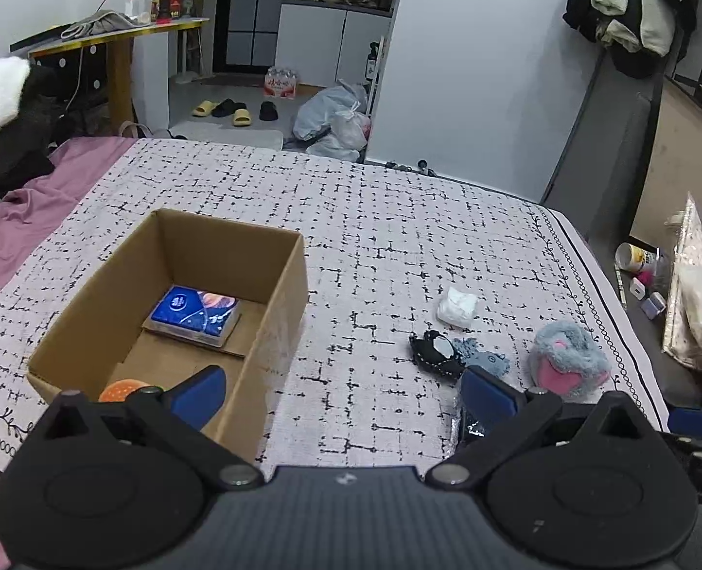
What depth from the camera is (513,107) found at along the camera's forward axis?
4.413ft

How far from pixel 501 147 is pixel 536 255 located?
117.4cm

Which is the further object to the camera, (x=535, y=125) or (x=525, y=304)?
(x=535, y=125)

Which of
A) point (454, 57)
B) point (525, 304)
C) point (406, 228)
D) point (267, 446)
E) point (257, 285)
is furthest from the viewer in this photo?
point (454, 57)

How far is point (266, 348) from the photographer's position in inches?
9.05

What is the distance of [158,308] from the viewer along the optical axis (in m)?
0.299

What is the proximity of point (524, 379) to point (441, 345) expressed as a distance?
113mm

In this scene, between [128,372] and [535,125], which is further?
[535,125]

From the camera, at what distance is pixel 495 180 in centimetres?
160.4

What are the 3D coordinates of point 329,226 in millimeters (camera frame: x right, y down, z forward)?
(-29, -82, 501)

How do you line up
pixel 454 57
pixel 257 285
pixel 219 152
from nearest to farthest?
pixel 257 285 → pixel 219 152 → pixel 454 57

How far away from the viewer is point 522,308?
44.8 cm

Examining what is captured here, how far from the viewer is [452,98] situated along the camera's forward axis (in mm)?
1364

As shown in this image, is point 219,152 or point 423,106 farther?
point 423,106

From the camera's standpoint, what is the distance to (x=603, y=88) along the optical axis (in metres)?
1.092

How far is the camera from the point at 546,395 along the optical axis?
8.8 cm

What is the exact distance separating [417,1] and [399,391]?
1.454 metres

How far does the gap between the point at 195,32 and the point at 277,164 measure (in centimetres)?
292.0

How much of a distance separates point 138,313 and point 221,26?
333.4 cm

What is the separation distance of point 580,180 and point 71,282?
1.682 m

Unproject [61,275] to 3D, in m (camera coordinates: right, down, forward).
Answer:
(-0.357, -0.011, 0.343)

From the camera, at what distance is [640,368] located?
0.378m

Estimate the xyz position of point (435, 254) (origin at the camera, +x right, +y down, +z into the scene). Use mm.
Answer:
(118, -43, 495)
